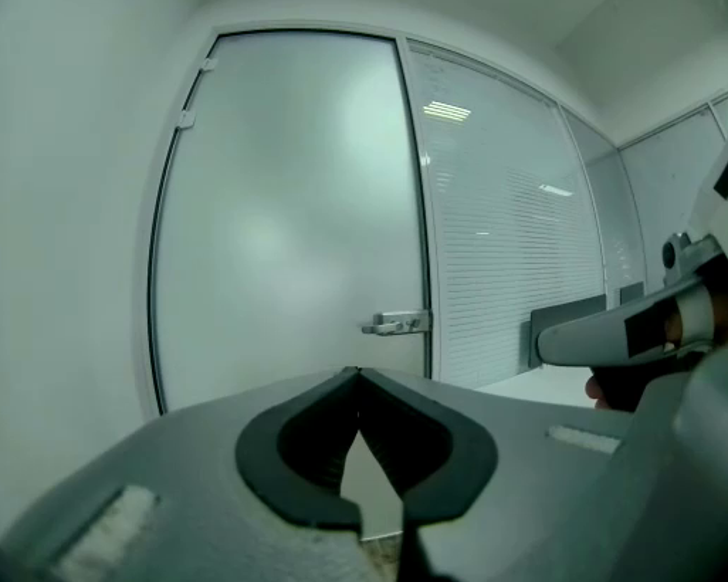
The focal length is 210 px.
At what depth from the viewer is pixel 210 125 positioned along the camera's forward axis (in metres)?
0.429

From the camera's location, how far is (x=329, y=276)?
53.4 centimetres

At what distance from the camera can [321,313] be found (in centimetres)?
53.1

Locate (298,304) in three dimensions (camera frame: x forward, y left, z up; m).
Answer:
(0.516, 0.161, -0.035)

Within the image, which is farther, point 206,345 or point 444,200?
point 444,200

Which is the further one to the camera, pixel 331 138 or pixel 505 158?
pixel 505 158

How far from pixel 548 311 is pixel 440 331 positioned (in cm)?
50.0

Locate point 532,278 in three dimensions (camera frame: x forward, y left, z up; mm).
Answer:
(693, -634, 31)

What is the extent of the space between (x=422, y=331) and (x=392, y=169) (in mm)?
479

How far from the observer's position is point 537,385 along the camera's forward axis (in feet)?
1.937

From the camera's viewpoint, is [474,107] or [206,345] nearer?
[206,345]

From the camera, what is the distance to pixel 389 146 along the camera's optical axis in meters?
0.562

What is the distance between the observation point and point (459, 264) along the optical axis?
0.613m

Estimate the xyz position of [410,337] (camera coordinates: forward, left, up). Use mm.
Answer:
(596, -131, -130)

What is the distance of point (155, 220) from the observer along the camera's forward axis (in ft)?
1.315

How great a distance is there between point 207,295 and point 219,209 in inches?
8.71

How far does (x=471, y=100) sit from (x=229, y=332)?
1172mm

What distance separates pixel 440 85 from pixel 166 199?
40.04 inches

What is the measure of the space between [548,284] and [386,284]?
68.9cm

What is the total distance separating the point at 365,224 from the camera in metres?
0.554

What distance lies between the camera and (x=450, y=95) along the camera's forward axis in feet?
1.960
